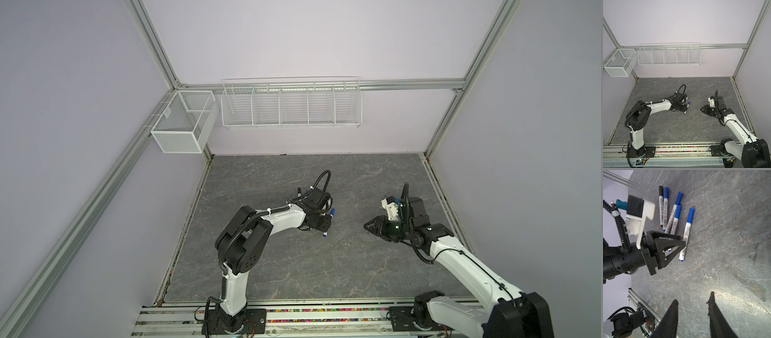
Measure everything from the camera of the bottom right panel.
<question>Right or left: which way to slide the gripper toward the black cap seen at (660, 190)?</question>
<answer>Left.</answer>
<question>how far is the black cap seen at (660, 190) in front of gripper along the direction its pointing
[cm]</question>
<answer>33.2 cm.</answer>
